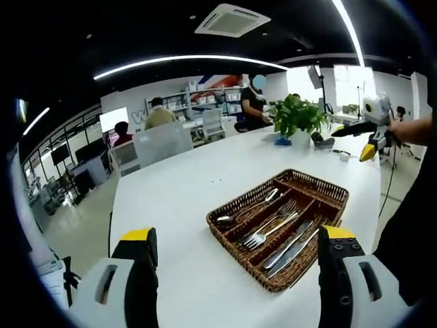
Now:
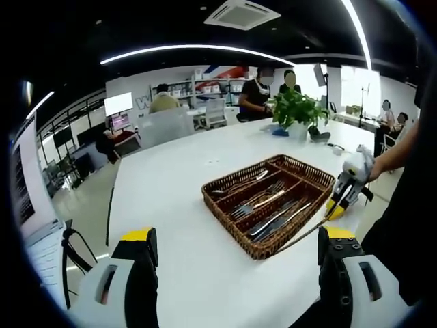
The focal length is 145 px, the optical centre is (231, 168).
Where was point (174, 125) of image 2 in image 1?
[171, 141]
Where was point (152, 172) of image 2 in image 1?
[151, 195]
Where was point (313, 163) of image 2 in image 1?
[323, 176]
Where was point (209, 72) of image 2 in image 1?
[203, 82]
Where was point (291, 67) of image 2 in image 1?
[285, 71]
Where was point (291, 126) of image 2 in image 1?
[294, 134]
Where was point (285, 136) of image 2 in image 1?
[287, 145]
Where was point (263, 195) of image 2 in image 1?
[274, 218]
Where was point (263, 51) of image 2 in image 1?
[256, 57]
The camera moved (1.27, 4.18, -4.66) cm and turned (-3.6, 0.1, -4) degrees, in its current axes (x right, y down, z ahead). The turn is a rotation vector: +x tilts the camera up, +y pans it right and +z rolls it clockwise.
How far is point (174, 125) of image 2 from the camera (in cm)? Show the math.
Match in image 1: (171, 141)
Lens distortion: too large to triangulate
Depth ≈ 111.5 cm
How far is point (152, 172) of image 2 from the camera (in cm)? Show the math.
Match in image 1: (151, 195)
Lens distortion: too large to triangulate
Depth ≈ 60.3 cm
